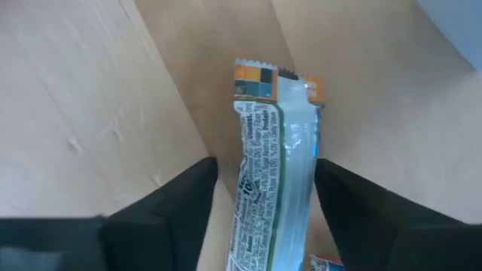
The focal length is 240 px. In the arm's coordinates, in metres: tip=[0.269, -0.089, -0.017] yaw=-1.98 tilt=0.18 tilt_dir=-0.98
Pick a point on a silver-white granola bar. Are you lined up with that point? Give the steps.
Silver-white granola bar: pixel (275, 151)
Spot straight below the gripper: (263, 176)
Gap right in the picture ≈ -0.001 m
Gap up in the picture ≈ 0.019 m
Picture right, in the arm's axes = (cos(yaw), sin(yaw)) = (cos(-1.98), sin(-1.98)) = (-0.398, -0.917)
Picture up, in the arm's axes = (-sin(yaw), cos(yaw)) = (0.917, -0.398)
Move = gap right × picture right + gap up × picture up = -0.001 × (-0.398, -0.917) + 0.019 × (0.917, -0.398) = (0.018, -0.007) m
Goal = tip + move = (0.269, -0.089) + (0.018, -0.007) = (0.287, -0.096) m
Distance to move = √(0.018² + (-0.007)²) = 0.019 m
Lined up (within 0.02 m)? 0.019 < 0.02, so yes
